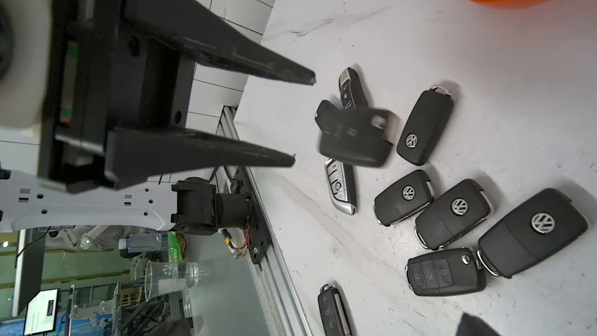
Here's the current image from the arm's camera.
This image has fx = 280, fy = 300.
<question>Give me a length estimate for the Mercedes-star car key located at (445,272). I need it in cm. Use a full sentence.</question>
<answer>Along its longest axis, the Mercedes-star car key located at (445,272) measures 6.4 cm.</answer>
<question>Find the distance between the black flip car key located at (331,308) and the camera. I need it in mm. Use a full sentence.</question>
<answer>From where the picture was taken, the black flip car key located at (331,308) is about 337 mm away.</answer>
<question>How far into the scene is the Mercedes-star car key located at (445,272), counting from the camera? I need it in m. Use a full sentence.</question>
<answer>In camera coordinates, the Mercedes-star car key located at (445,272) has a depth of 0.231 m.</answer>
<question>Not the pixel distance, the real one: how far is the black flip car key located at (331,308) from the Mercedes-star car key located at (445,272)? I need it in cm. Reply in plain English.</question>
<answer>Straight-line distance, the black flip car key located at (331,308) to the Mercedes-star car key located at (445,272): 15.7 cm.</answer>
